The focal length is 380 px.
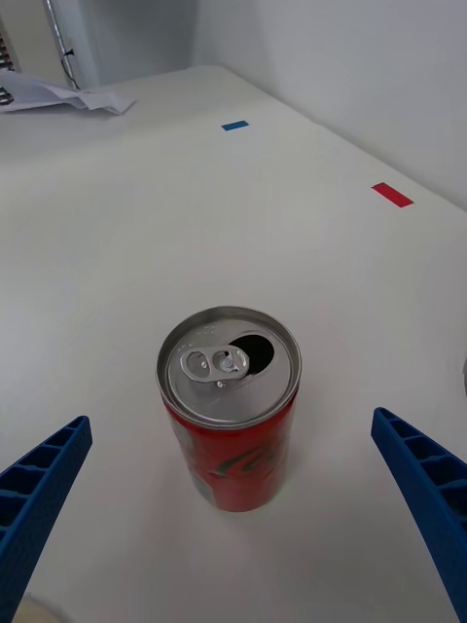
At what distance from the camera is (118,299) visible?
0.306m

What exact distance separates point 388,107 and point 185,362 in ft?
1.350

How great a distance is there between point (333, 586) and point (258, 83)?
671 mm

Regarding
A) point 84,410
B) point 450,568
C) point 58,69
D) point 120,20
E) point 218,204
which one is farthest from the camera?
point 120,20

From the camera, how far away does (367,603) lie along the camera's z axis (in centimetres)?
17.0

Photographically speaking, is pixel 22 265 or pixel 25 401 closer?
pixel 25 401

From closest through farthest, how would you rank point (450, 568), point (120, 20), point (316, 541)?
point (450, 568)
point (316, 541)
point (120, 20)

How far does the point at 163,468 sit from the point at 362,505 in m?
0.108

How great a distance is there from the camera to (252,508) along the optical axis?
0.636 ft

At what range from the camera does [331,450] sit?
21.7cm

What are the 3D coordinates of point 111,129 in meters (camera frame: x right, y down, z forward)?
(-0.169, -0.255, 0.529)

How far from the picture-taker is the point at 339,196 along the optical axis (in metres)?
0.391

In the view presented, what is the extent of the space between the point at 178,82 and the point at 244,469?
0.686 m

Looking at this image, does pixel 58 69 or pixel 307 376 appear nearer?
pixel 307 376

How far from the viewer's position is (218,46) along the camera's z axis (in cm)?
69.4

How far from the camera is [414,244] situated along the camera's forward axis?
0.334 metres

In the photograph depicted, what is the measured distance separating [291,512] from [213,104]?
0.565 m

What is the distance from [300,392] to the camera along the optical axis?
243 millimetres

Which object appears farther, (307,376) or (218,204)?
(218,204)

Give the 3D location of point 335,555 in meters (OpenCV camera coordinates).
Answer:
(0.050, 0.118, 0.183)

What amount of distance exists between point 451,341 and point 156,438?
0.685 ft

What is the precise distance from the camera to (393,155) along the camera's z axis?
42.8 cm

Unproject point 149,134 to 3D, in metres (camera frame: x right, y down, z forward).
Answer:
(-0.112, -0.239, 0.512)
